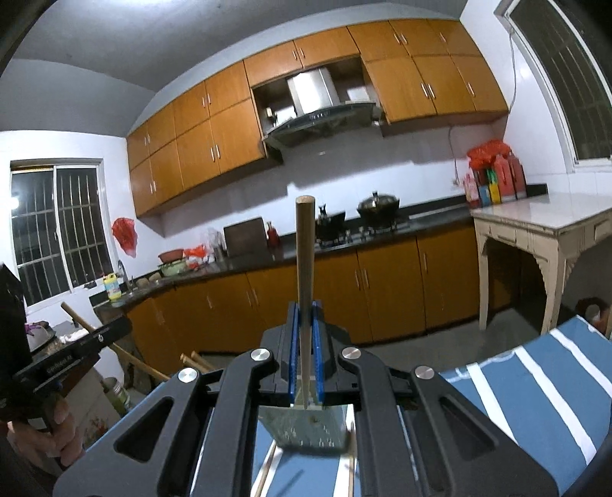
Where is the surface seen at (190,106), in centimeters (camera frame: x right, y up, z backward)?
(-104.7, 128.4, -167.6)

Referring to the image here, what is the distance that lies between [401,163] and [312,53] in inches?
45.84

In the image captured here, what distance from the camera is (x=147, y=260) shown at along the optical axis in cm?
214.3

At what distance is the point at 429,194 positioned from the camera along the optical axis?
1.751 meters

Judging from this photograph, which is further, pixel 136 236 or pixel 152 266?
pixel 152 266

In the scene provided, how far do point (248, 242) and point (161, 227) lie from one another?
1258mm

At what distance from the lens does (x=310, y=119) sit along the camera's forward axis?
143.8 cm

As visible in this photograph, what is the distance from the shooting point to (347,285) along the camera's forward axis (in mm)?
1470

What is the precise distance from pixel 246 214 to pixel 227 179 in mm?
374

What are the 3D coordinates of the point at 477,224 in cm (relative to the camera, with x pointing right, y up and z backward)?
(101.3, 14.2, -112.3)

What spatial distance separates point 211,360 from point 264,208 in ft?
4.794

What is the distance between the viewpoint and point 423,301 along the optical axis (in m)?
1.379

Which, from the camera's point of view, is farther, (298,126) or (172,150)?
(172,150)

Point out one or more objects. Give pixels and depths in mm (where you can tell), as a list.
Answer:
- blue striped cloth [543,386]
- grey-green patterned holder [306,428]: 277 mm
- pale side table [535,222]
- thin wooden stick [305,260]

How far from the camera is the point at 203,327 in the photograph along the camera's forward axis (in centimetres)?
181.6

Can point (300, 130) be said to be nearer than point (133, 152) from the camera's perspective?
Yes

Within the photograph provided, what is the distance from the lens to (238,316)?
5.583 feet

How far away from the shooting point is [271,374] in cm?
7.0
